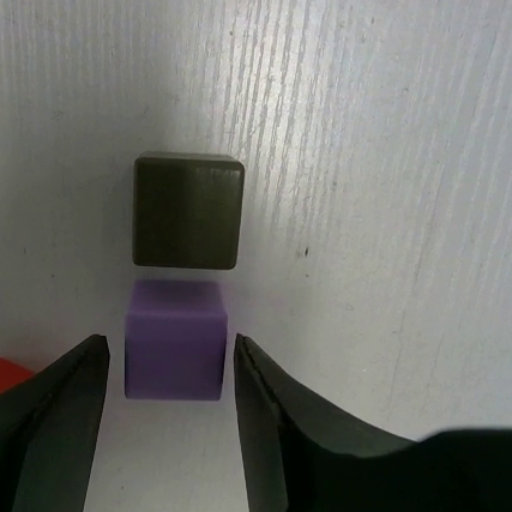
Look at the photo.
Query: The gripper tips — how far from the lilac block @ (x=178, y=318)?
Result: 0.7 in
